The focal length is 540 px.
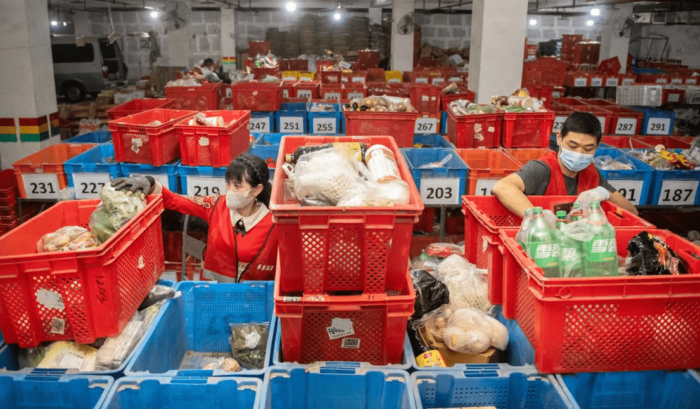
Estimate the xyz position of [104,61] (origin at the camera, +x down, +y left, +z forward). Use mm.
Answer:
(-5420, 9347, 20359)

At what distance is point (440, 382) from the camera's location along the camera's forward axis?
2.19 meters

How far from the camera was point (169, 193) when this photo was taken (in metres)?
3.35

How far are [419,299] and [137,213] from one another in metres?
1.42

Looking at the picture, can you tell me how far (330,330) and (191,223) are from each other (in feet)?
11.3

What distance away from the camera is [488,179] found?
5109 mm

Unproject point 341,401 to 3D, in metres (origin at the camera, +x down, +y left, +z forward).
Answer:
(0.81, 0.04, 2.22)

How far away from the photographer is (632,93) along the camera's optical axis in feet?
31.8

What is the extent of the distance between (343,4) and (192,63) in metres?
6.59

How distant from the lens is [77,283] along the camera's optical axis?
2.17 m

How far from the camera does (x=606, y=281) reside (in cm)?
202

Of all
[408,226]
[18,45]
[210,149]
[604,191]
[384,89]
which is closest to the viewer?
[408,226]

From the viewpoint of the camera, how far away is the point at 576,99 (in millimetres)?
10195

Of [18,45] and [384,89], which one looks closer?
[18,45]

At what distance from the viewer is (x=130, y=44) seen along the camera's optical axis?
2350 cm

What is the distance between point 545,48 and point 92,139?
19446 millimetres

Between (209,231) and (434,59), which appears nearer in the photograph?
(209,231)

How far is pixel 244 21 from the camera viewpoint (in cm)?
2216

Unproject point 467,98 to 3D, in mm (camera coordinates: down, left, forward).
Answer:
(-1653, -1841, 8367)

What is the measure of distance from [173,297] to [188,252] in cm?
142

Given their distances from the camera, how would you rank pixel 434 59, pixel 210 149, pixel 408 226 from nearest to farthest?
pixel 408 226 < pixel 210 149 < pixel 434 59

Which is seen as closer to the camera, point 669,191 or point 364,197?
point 364,197

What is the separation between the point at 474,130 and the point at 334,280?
4209mm
